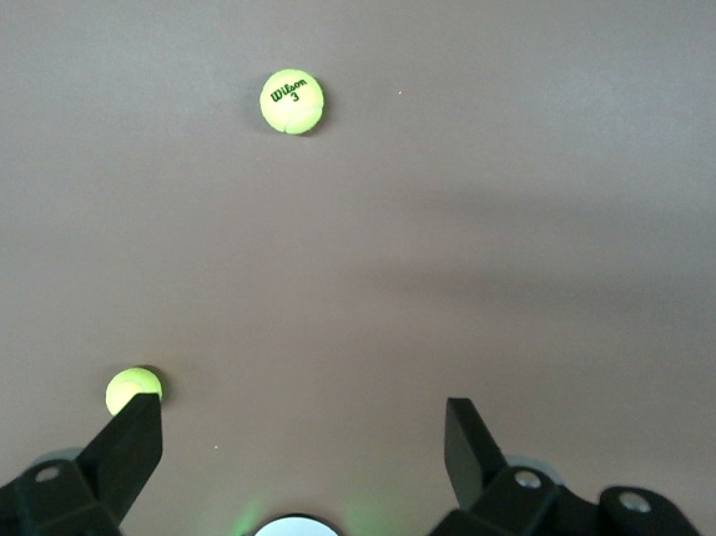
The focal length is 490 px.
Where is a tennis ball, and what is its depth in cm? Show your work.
Location: (290, 100)
Edges: (269, 78), (314, 124)
Apparent span = sqrt((314 - 269)^2 + (124 - 78)^2) = 64 px
Real span: about 6.9 cm
Distance from the camera = focal length * real span / apparent span = 490 * 6.9 / 64 = 52.8 cm
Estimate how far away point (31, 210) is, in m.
0.608
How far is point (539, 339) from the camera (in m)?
0.625
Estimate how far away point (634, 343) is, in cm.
62.3
